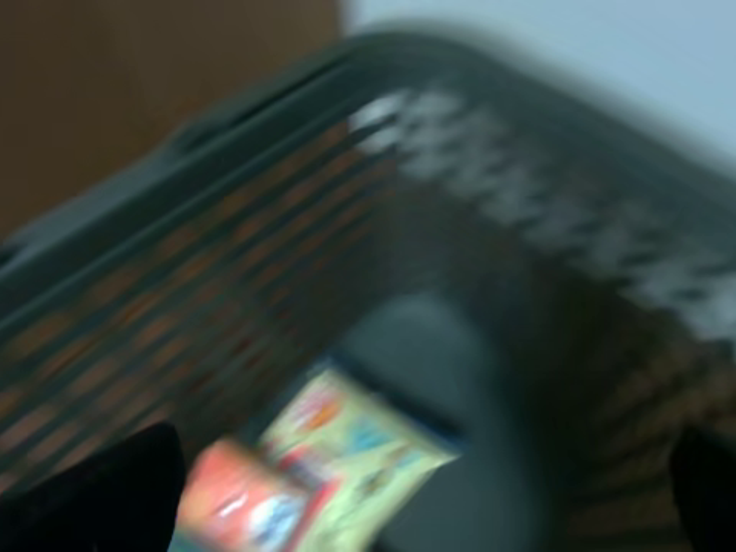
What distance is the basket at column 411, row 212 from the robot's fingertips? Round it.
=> The gap is 29 cm.
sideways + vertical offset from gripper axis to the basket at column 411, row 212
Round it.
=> It's 1 cm left and 5 cm down.
